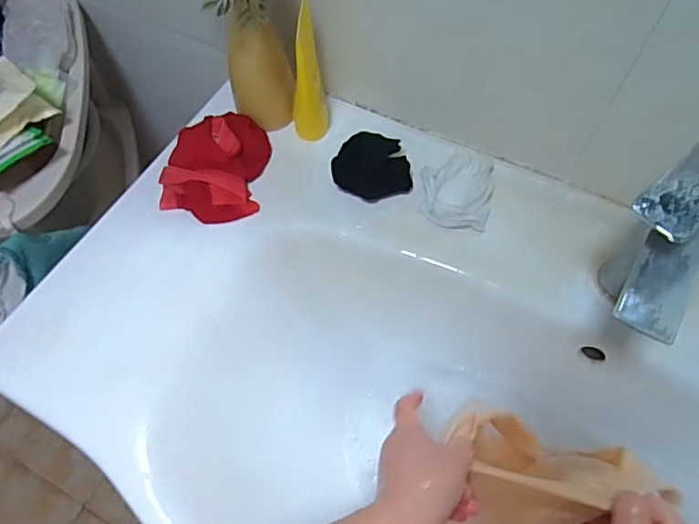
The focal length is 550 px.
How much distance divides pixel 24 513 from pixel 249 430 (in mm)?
1010

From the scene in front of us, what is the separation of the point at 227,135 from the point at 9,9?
36.6cm

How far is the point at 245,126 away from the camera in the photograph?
598 millimetres

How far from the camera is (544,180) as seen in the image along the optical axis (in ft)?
1.927

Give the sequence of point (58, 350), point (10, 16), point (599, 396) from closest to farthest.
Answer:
point (58, 350), point (599, 396), point (10, 16)

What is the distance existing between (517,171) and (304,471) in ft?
1.253

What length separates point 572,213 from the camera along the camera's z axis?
0.572 meters

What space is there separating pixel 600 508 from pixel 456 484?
4.01 inches

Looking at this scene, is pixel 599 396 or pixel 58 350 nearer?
pixel 58 350

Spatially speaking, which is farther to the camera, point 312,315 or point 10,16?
point 10,16

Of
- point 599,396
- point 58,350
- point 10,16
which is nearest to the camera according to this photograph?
point 58,350

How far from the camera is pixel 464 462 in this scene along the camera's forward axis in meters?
0.405

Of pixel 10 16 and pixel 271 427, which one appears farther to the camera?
pixel 10 16

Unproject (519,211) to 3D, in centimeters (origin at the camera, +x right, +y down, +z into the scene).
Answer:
(18.0, -5.4, 58.4)

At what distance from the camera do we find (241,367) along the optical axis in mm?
547

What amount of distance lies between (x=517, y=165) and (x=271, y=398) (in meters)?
0.356

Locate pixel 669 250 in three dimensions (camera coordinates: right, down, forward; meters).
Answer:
(0.229, -0.008, 0.395)

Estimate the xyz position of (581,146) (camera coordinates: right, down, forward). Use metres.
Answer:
(0.224, -0.111, 0.532)

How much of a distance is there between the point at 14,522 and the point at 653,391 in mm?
1315

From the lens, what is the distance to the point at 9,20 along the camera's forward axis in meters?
0.688

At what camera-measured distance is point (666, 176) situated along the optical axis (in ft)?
1.248

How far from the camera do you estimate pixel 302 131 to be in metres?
0.618

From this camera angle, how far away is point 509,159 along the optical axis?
59.9 centimetres
